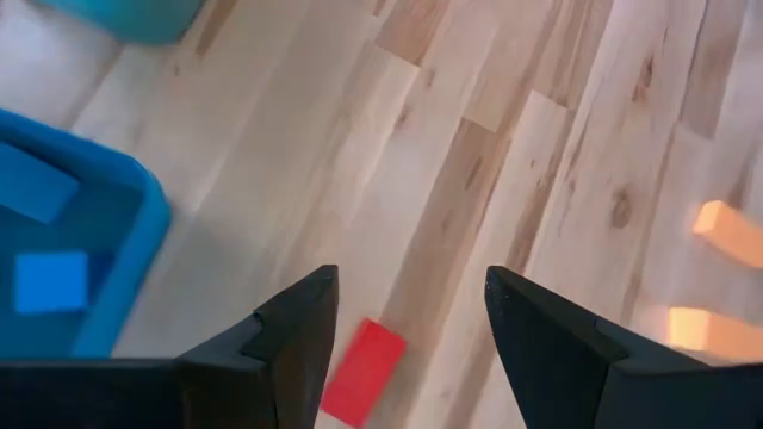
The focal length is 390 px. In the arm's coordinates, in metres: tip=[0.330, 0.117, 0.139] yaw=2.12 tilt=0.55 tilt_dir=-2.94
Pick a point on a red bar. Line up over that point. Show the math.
Red bar: at (363, 387)
Going straight down, the gripper lands at: (354, 283)
Gap right in the image ≈ 0.004 m
Gap up in the image ≈ -0.064 m
Image right, in the arm's axes = (cos(yaw), sin(yaw)) = (cos(2.12), sin(2.12)) = (-0.522, 0.853)
Image up, in the arm's axes = (-sin(yaw), cos(yaw)) = (-0.853, -0.522)
Move = gap right × image right + gap up × image up = 0.004 × (-0.522, 0.853) + (-0.064) × (-0.853, -0.522) = (0.053, 0.037) m
Goal = tip + move = (0.330, 0.117) + (0.053, 0.037) = (0.383, 0.154) m
Length of the move = √(0.053² + 0.037²) = 0.065 m
Lined up to begin with (within 0.02 m)? 0.065 ≥ 0.02, so no
